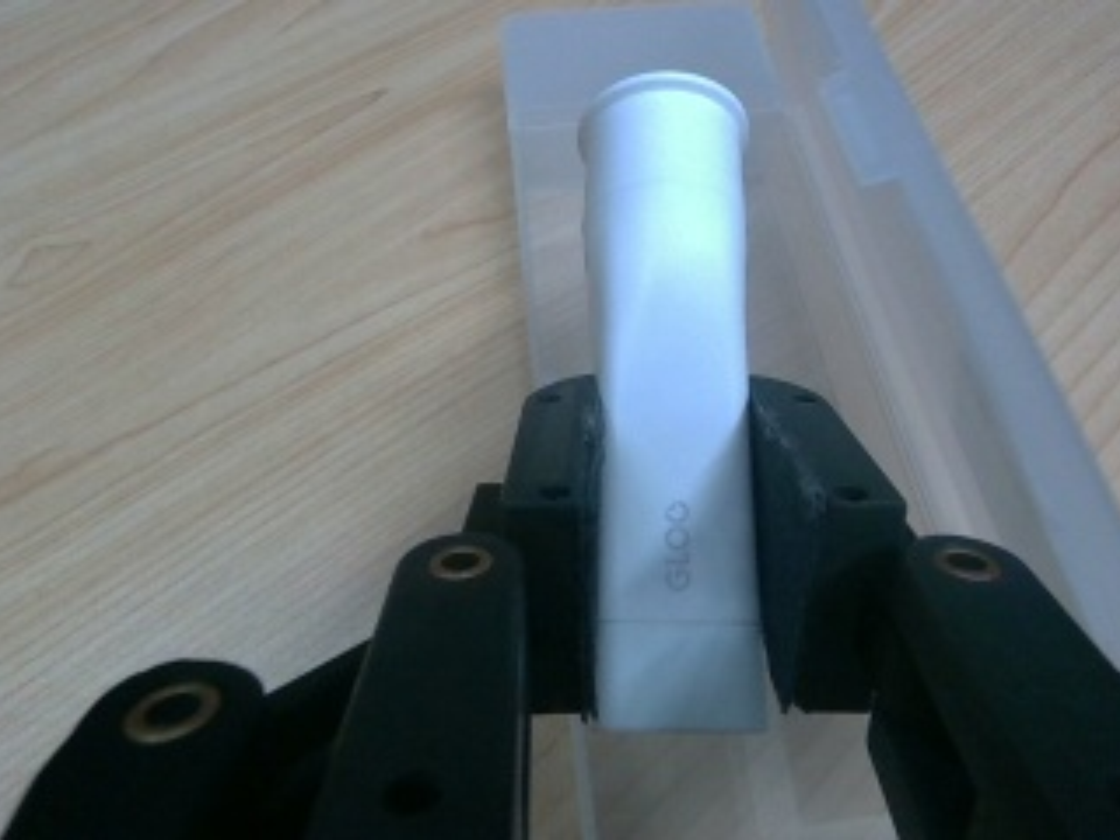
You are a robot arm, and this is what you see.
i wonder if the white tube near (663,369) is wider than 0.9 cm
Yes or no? yes
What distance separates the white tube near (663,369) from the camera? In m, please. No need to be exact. approx. 0.10 m
